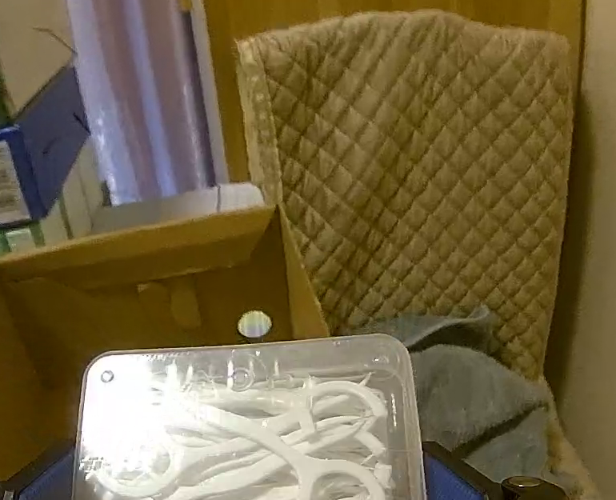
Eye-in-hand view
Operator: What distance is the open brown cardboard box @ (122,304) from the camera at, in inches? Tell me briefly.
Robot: The distance between the lens and the open brown cardboard box @ (122,304) is 16.3 in.
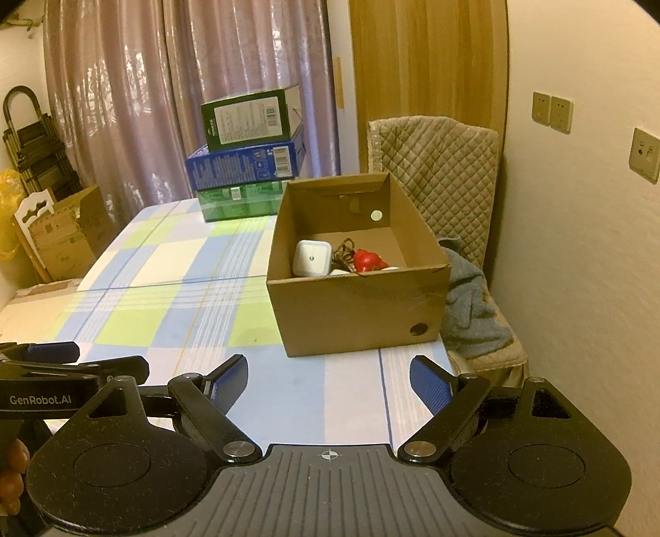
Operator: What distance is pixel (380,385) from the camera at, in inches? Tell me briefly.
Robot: The distance between the lens and pixel (380,385) is 14.5 in.
